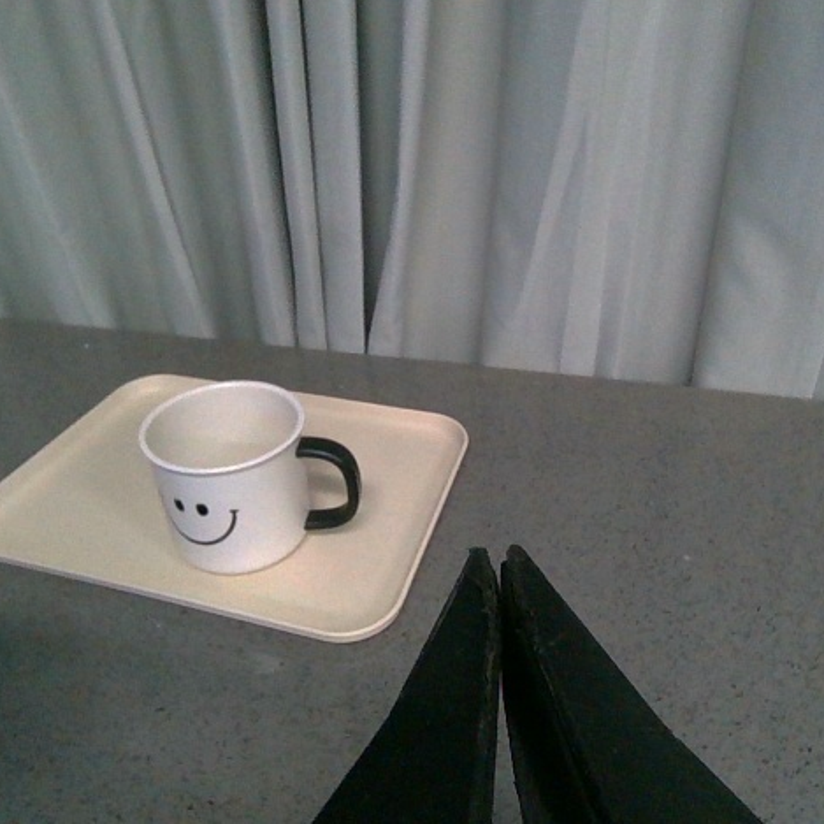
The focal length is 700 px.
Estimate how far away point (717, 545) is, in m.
0.458
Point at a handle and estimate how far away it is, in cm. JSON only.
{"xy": [313, 447], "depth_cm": 42.0}
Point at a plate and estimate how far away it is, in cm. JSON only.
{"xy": [76, 515], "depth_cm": 48.5}
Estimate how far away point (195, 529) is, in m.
0.411
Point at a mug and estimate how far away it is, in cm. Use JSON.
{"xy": [224, 445], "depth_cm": 47.4}
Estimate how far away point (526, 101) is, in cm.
51.8
